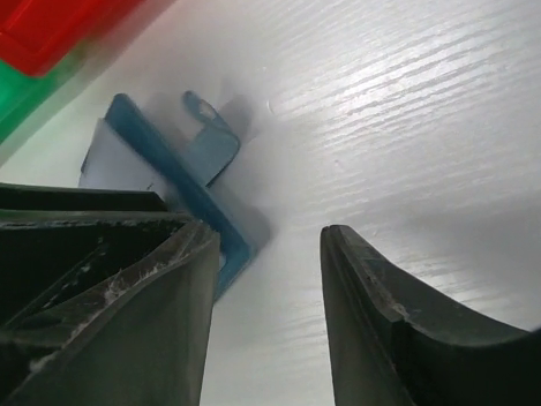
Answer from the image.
deeper of pixel (510, 142) and pixel (84, 49): pixel (84, 49)
pixel (313, 264) / pixel (271, 361) distance (mm): 56
pixel (16, 401) depth value (mm): 45
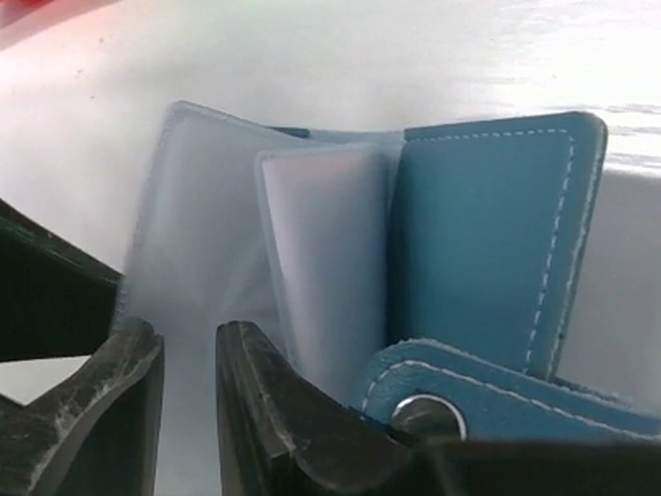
deeper of pixel (346, 119) and pixel (636, 0): pixel (346, 119)
pixel (619, 7) / pixel (534, 23) distance (mm): 17
pixel (4, 157) depth value (mm): 304
